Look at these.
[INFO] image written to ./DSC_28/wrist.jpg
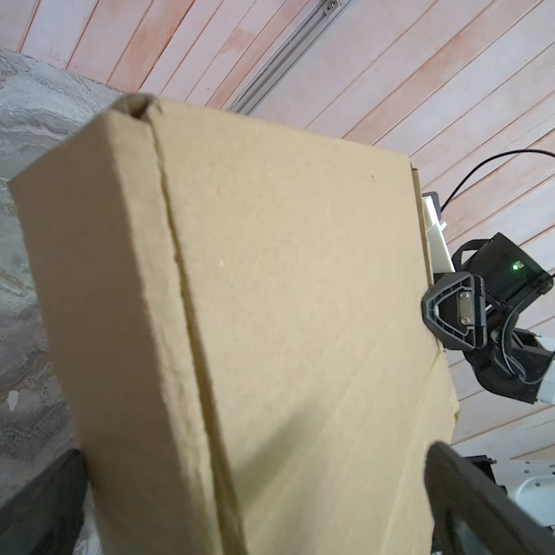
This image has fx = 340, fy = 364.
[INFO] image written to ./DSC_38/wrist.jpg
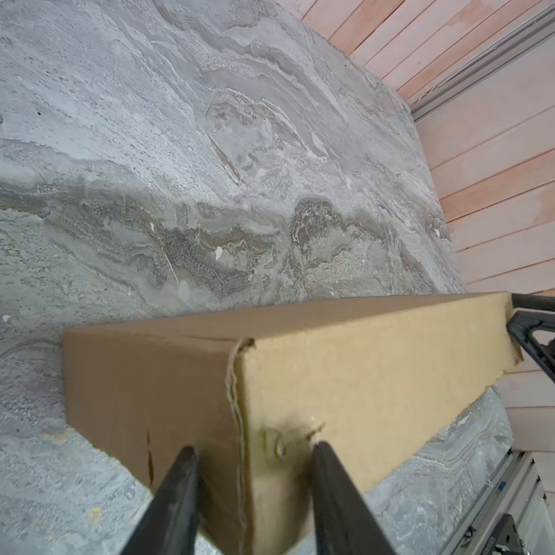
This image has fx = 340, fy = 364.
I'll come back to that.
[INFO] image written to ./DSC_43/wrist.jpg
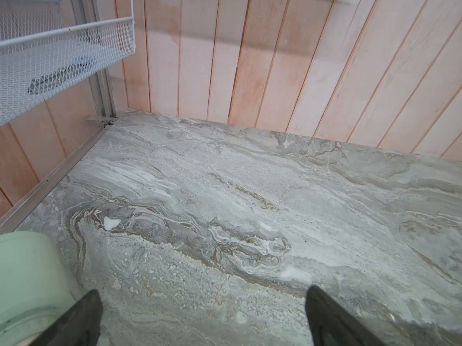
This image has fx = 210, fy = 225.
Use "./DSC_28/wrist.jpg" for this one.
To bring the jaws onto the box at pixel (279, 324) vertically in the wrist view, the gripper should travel three centimetres up.
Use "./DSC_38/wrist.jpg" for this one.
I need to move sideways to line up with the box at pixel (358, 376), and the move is four centimetres right.
